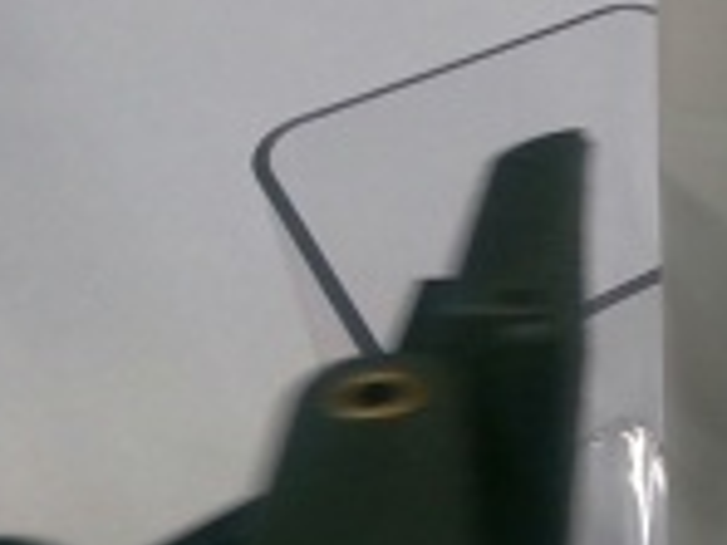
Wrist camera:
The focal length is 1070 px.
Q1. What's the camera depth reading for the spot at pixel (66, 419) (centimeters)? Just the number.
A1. 25.1

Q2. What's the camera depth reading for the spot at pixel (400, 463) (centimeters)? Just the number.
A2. 6.6

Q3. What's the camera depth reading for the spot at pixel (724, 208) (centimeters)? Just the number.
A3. 9.8

